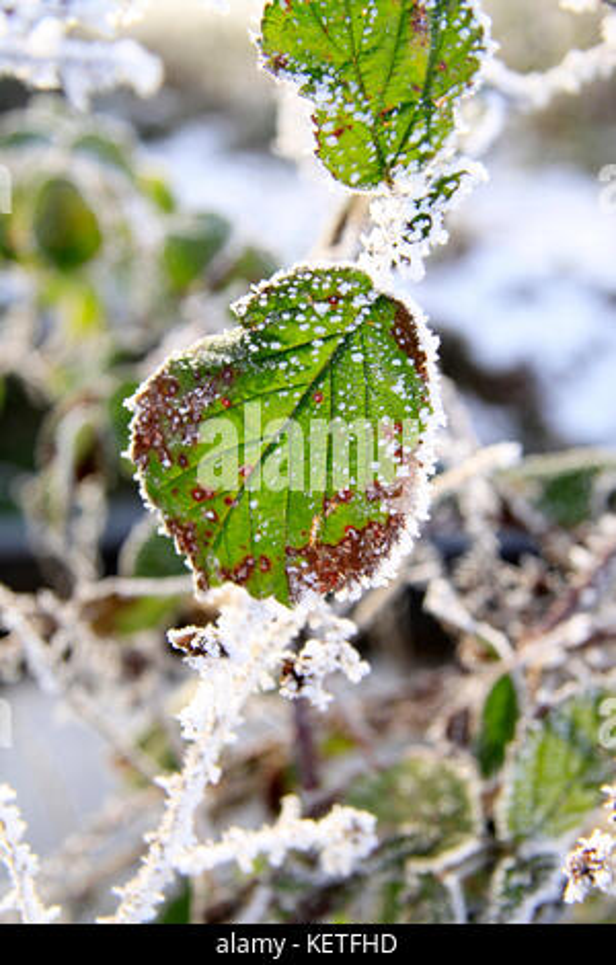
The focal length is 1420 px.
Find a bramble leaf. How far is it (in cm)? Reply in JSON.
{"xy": [292, 436], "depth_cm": 23.5}
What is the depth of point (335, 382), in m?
0.235
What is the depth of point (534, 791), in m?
0.325
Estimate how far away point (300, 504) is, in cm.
23.5
